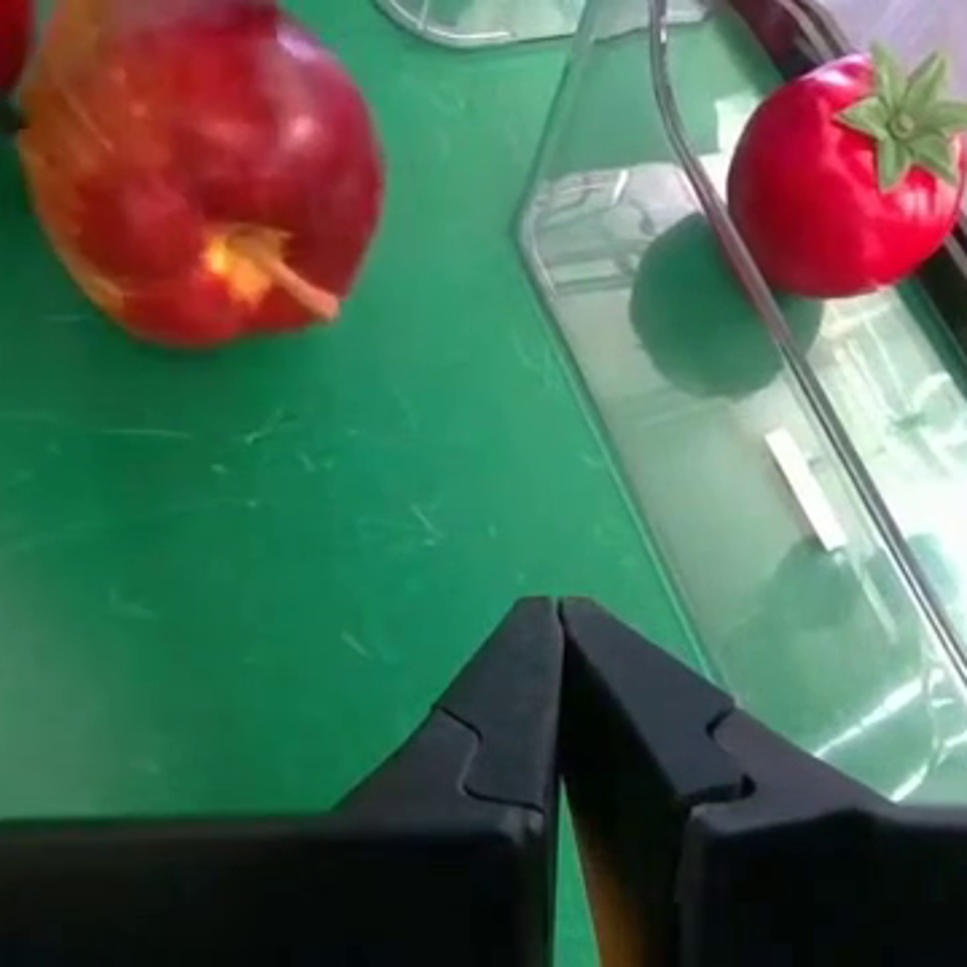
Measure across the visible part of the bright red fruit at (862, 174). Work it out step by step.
Physical size ≈ 6.1 cm
Endpoints: (812, 74), (909, 268)
Size in the image = sqrt((909 - 812)^2 + (268 - 74)^2) = 217 px
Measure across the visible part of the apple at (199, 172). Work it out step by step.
Physical size ≈ 6.9 cm
Endpoints: (30, 183), (381, 162)
Size in the image = sqrt((381 - 30)^2 + (183 - 162)^2) = 352 px
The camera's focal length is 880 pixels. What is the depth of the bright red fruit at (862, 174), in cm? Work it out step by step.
Depth = focal length * physical size / size in the image = 880 * 6.1 / 217 = 24.7 cm
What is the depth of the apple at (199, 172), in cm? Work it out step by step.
Depth = focal length * physical size / size in the image = 880 * 6.9 / 352 = 17.2 cm
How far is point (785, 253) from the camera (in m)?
0.256
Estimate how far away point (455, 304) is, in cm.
24.8
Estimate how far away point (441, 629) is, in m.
0.211
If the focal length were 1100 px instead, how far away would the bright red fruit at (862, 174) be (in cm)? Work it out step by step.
Depth = focal length * physical size / size in the image = 1100 * 6.1 / 217 = 30.9 cm
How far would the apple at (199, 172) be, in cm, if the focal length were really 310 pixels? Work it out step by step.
Depth = focal length * physical size / size in the image = 310 * 6.9 / 352 = 6.1 cm
